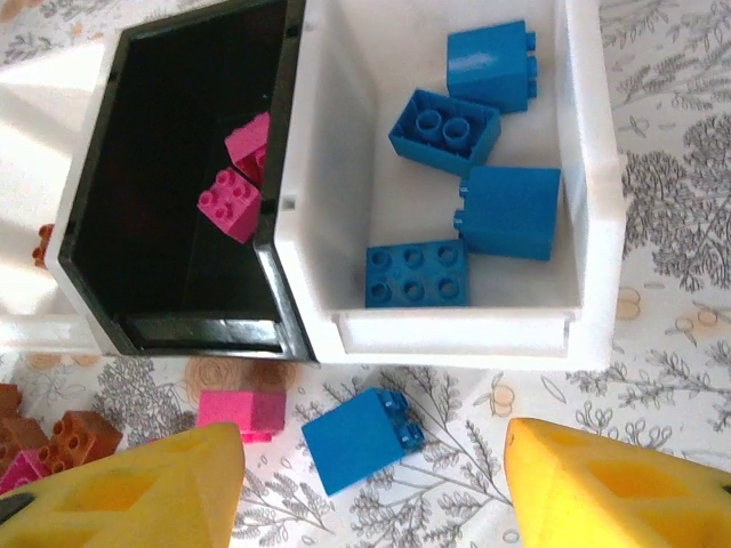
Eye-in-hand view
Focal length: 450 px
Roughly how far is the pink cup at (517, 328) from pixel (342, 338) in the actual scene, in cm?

I can't answer that: there isn't a pink cup in the photo.

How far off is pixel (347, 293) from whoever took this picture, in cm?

In camera coordinates, pixel (347, 293) has a depth of 21.2 centimeters.

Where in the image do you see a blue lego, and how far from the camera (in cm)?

(360, 440), 18.8 centimeters

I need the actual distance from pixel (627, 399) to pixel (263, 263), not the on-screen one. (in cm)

Pixel (627, 399) and pixel (263, 263) are 16.2 centimeters apart.

